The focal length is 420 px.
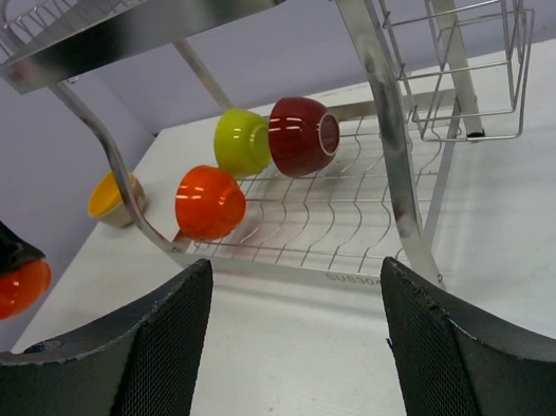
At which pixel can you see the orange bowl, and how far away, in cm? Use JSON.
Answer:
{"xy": [208, 202], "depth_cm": 55.9}

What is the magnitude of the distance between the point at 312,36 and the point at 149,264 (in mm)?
502

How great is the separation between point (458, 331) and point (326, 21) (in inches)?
29.24

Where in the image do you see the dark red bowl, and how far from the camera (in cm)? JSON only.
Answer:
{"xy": [298, 135], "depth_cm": 52.5}

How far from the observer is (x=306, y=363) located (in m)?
0.461

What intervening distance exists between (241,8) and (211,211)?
347mm

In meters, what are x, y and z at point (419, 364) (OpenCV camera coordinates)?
(0.035, 0.039, 0.101)

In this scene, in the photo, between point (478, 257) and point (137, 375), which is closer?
point (137, 375)

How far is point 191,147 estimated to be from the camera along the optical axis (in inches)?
36.43

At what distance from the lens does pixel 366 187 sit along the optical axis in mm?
585

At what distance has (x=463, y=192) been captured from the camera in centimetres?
50.0

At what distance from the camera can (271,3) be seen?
232 mm

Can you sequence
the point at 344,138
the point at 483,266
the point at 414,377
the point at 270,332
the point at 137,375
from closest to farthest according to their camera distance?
the point at 137,375, the point at 414,377, the point at 483,266, the point at 270,332, the point at 344,138

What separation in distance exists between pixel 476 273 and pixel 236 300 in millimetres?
307

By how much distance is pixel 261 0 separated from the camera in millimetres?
233

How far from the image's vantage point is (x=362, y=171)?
0.609m

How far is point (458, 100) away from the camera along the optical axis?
0.509 metres

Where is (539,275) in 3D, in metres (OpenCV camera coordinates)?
(0.259, 0.067, 0.395)

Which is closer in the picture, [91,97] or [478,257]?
[478,257]

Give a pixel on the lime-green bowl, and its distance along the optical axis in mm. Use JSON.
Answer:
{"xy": [242, 142], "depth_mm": 605}
